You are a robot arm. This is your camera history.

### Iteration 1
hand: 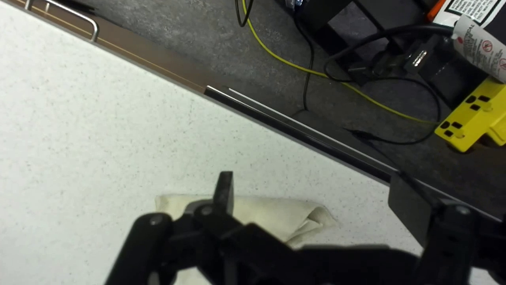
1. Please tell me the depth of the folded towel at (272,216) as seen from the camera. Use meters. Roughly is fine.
0.34 m
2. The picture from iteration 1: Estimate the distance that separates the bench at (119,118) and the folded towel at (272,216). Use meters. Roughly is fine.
0.21 m

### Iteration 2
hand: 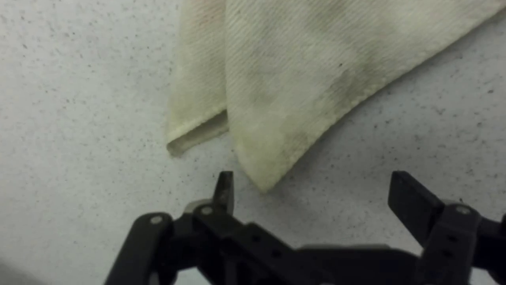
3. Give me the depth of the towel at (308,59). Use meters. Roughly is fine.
0.15 m

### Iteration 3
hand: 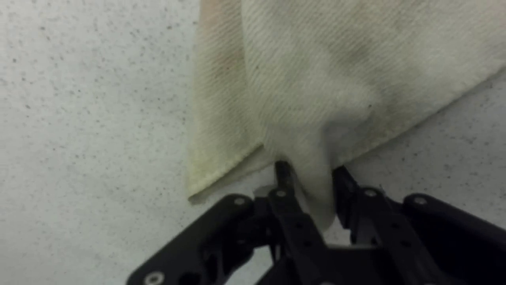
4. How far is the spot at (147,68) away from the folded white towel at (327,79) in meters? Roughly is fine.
0.09 m

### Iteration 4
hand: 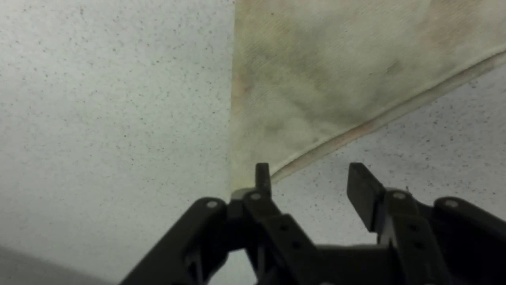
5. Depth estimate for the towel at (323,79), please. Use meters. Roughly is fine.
0.22 m

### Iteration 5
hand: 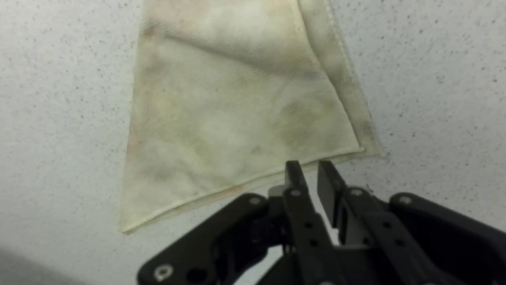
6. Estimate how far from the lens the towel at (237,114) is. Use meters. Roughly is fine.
0.24 m
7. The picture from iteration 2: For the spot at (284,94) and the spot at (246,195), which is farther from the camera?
the spot at (246,195)
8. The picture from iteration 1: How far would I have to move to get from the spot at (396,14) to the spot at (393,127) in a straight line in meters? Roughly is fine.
0.97 m
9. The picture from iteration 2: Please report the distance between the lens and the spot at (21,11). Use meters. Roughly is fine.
0.17 m
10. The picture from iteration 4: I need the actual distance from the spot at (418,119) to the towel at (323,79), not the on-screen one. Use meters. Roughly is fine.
0.08 m
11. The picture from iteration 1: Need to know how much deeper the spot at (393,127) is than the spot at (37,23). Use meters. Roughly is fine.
0.92 m
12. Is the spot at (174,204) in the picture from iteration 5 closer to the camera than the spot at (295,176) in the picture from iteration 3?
nope
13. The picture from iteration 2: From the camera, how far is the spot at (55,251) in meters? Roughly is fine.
0.30 m
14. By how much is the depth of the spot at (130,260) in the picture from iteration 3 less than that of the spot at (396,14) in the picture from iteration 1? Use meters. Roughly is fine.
0.12 m
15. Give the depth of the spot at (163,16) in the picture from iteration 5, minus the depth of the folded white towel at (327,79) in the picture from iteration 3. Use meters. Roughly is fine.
0.08 m
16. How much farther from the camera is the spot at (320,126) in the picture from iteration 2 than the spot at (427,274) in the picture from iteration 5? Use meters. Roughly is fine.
0.10 m
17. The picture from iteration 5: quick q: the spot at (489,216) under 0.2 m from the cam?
nope
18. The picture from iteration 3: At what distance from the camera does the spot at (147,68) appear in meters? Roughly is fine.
0.15 m
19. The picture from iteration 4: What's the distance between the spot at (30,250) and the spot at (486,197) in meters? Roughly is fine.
0.58 m
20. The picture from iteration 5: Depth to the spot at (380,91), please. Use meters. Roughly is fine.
0.22 m
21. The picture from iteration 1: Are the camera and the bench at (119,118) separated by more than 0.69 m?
nope
